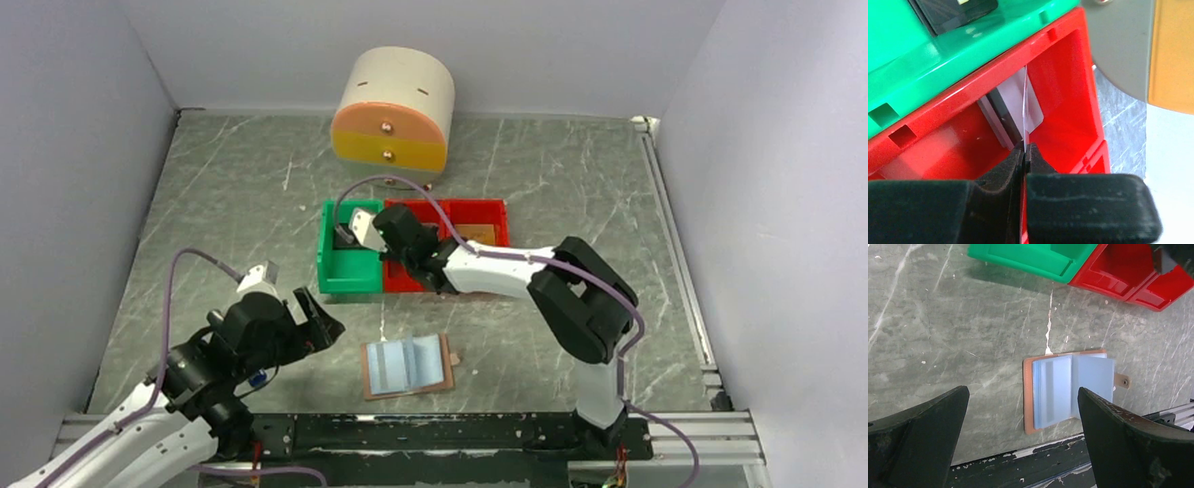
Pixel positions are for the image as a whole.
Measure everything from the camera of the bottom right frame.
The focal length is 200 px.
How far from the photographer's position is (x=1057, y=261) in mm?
208

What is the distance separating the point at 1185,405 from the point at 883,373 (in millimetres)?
756

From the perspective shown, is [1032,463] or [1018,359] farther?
[1032,463]

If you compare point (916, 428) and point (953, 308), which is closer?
point (916, 428)

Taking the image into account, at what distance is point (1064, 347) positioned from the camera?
29.1 cm

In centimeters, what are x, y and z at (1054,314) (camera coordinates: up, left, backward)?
(7.1, -3.2, -27.1)

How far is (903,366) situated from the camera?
182 mm

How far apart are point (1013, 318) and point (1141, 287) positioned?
0.644 feet

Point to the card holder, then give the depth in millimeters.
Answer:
(1066, 389), 291 millimeters

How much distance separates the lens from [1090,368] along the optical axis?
0.914 ft

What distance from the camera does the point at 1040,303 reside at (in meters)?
0.256

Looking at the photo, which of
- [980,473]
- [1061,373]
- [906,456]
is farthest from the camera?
[1061,373]

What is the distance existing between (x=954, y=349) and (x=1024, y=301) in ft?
0.334

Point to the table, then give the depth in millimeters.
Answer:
[944,345], 200 millimeters

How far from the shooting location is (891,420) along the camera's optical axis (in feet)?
0.257

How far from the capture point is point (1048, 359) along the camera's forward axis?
26.7cm

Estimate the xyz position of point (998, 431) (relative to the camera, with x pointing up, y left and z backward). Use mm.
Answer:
(-81, 41, -250)

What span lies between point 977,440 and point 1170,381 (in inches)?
20.38

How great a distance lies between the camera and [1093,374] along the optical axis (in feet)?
0.914
